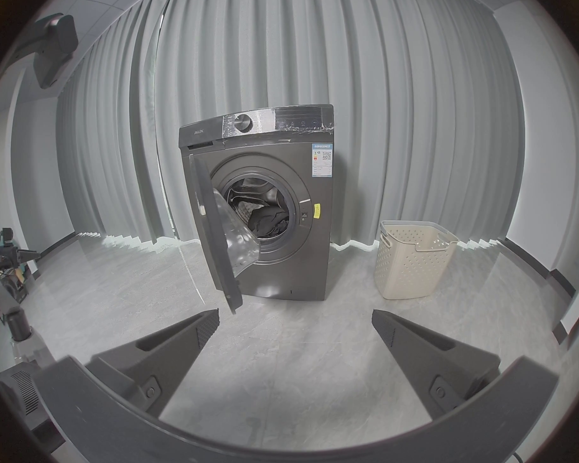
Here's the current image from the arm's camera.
- nearest to cam (the point at 316,291|the point at 327,164): the point at 327,164
- distance camera to the point at 293,338: 615 mm
- the point at 336,294 distance from lens: 826 mm
- camera-to-point at 362,133 distance: 933 mm
- the point at 164,149 observed depth: 1046 mm
- measured depth of the point at 242,325: 673 mm
